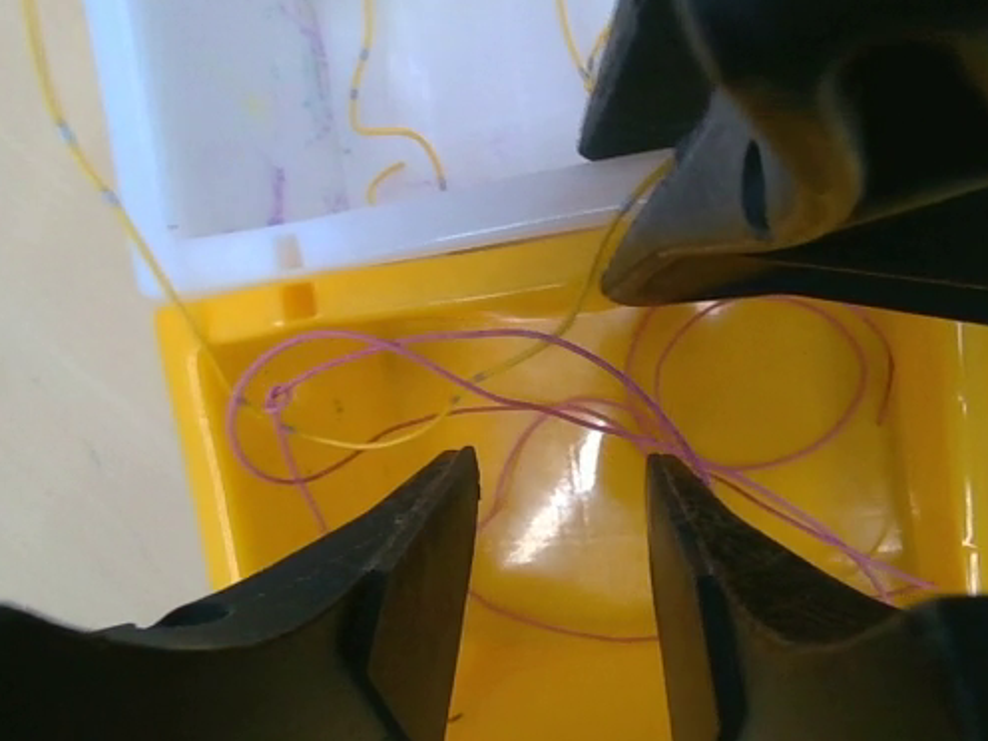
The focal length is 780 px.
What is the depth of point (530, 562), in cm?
23.0
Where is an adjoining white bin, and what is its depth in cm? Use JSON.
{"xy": [222, 0], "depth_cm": 18.3}
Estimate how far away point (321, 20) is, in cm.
22.0
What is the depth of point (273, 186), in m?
0.194
